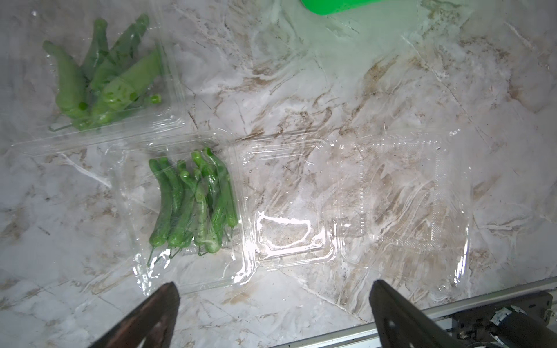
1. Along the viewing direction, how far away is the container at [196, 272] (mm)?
292 millimetres
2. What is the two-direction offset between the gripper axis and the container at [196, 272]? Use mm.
left by 118 millimetres, down by 159 millimetres
